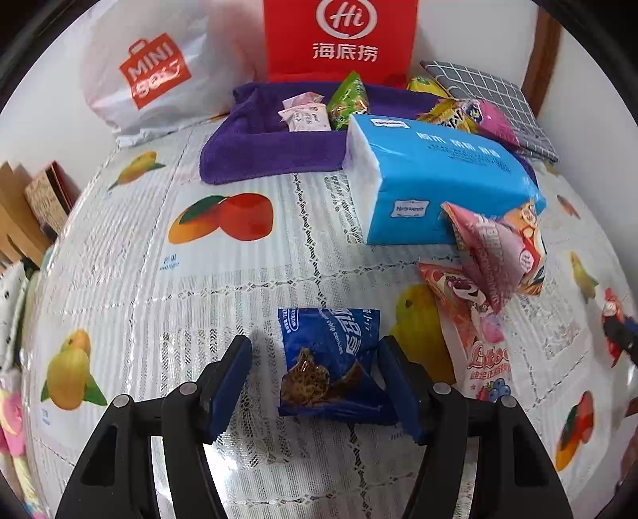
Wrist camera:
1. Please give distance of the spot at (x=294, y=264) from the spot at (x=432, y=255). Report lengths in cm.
9.3 cm
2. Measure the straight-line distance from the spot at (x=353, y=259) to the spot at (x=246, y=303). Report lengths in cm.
6.9 cm
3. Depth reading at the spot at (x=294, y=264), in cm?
14.8 cm
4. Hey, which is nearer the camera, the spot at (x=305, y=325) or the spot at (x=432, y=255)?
the spot at (x=305, y=325)
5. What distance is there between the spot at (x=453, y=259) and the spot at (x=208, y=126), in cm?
32.4 cm
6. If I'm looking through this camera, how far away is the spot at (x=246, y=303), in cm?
13.4 cm
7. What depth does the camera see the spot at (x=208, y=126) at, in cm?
26.1 cm
